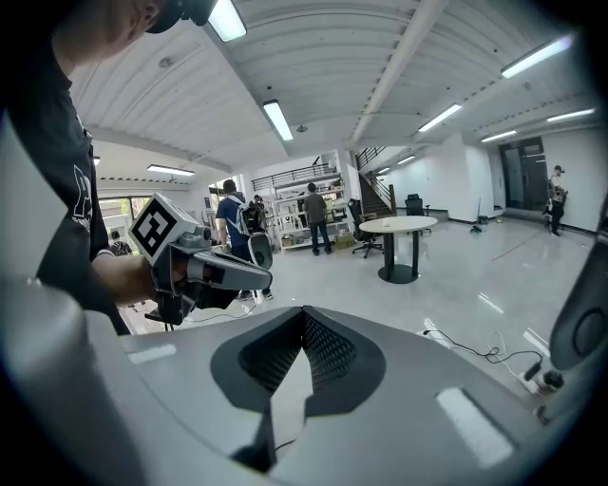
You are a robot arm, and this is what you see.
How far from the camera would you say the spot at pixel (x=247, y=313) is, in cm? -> Looks like 165.3 cm.
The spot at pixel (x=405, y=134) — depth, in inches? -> It's roughly 129.8 in from the lens.
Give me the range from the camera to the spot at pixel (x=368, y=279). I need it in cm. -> 193.5 cm from the camera.
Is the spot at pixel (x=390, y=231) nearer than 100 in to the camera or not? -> yes
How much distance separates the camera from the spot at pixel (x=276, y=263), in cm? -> Somewhere near 341.3 cm.
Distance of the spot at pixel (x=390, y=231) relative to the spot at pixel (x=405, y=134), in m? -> Looks like 4.291 m.
